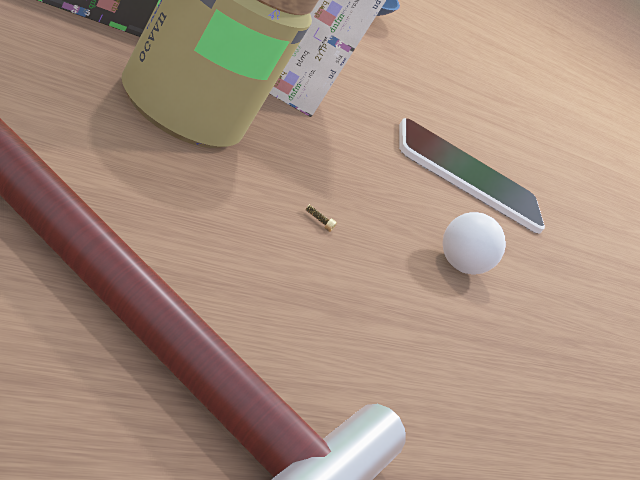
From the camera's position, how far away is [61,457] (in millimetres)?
327

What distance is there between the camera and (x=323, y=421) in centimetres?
42.4

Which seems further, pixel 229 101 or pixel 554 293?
pixel 554 293

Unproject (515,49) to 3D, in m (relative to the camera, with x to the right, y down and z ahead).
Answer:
(0.287, -0.279, 1.333)

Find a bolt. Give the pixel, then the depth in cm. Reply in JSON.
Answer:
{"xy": [322, 218], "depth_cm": 57.1}

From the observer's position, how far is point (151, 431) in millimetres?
361

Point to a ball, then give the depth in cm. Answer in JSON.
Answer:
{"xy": [474, 243], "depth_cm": 60.6}

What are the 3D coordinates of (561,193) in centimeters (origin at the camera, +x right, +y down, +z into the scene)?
(24.0, -4.6, 90.4)

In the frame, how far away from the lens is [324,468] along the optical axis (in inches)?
14.07

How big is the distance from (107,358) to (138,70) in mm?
230

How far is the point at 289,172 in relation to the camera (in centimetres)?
60.9

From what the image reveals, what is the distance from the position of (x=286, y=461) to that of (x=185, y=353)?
6.1 centimetres

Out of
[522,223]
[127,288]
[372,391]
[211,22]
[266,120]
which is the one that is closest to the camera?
[127,288]

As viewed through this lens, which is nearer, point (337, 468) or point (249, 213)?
point (337, 468)

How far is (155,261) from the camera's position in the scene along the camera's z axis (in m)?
0.450

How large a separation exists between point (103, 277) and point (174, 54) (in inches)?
7.39

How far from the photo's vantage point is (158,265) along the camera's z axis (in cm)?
44.8

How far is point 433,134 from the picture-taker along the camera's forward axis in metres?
0.804

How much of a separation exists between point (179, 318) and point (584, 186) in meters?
0.683
